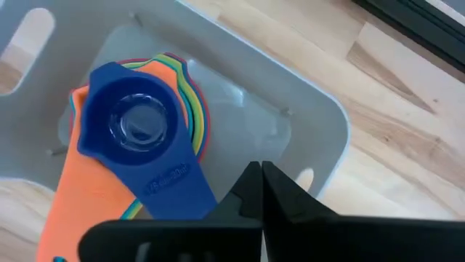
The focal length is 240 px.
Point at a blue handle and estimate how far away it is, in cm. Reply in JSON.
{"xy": [134, 134], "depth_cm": 14.1}
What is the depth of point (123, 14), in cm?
19.4
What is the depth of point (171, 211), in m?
0.14
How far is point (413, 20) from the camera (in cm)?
20.4
